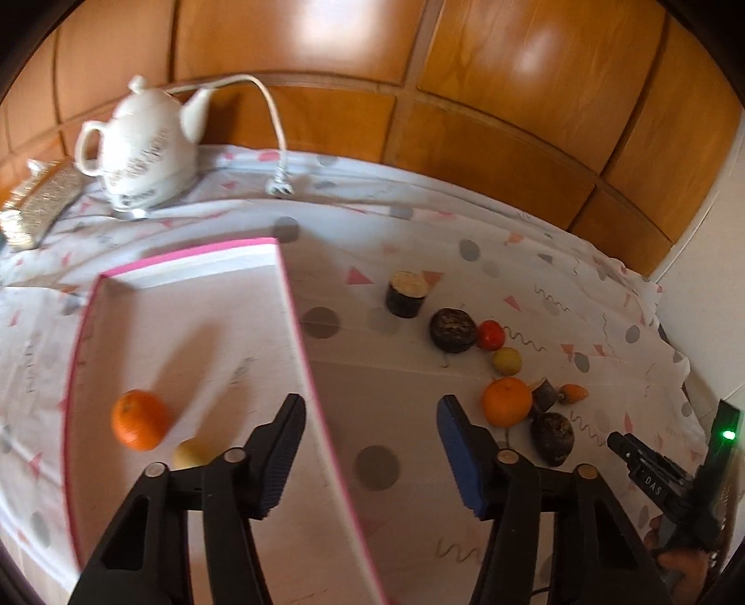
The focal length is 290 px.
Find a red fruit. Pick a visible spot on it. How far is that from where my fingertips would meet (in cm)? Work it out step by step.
Where the fingertips would meet: pixel (369, 399), depth ≈ 13.1 cm
Red fruit: pixel (490, 334), depth ≈ 24.5 cm
Ahead = object depth - fingertip depth = 24.5 - 13.1 = 11.4 cm
Right of the fingertips ≈ 11.0 cm
Down from the fingertips ≈ -2.6 cm
Distance = √(ahead² + right² + down²) = √(11.4² + 11.0² + (-2.6)²) = 16.1 cm
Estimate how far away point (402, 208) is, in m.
0.32
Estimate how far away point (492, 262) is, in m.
0.34
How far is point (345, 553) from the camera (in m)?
0.13
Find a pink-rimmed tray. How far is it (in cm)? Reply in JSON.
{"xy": [260, 330], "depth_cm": 21.0}
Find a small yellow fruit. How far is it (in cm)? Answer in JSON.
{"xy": [192, 454], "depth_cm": 12.6}
